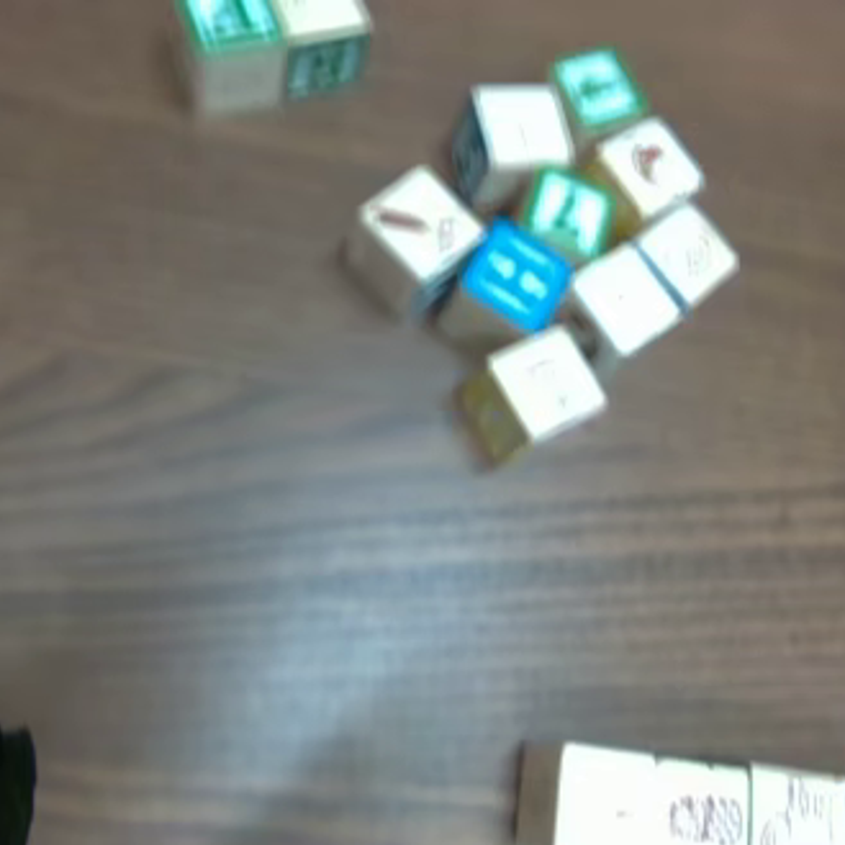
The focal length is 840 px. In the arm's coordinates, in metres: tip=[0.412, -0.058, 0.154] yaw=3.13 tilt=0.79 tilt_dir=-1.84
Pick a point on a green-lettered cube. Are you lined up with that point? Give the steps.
Green-lettered cube: pixel (568, 209)
Spot straight below the gripper: (273, 738)
Offset right in the picture ~ 0.087 m
Offset up in the picture ~ 0.172 m
Picture right, in the arm's axes = (cos(yaw), sin(yaw)) = (cos(3.13), sin(3.13)) = (-1.000, 0.012)
Picture up, in the arm's axes = (-sin(yaw), cos(yaw)) = (-0.012, -1.000)
Move = offset right * picture right + offset up * picture up = 0.087 * (-1.000, 0.012) + 0.172 * (-0.012, -1.000) = (-0.089, -0.171) m
Target = tip + move = (0.412, -0.058) + (-0.089, -0.171) = (0.323, -0.229) m
Distance to move = sqrt((-0.089)**2 + (-0.171)**2) = 0.193 m
Lined up (within 0.02 m)? 0.193 >= 0.02, so no
